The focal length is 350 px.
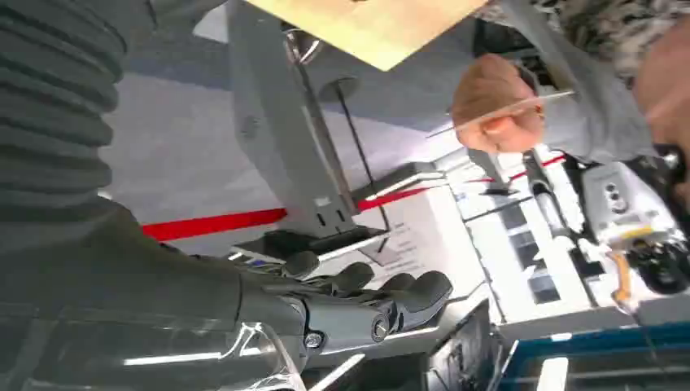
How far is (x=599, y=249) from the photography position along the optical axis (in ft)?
5.372

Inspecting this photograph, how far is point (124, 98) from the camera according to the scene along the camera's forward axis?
177.9 centimetres

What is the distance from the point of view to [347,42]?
0.597 m
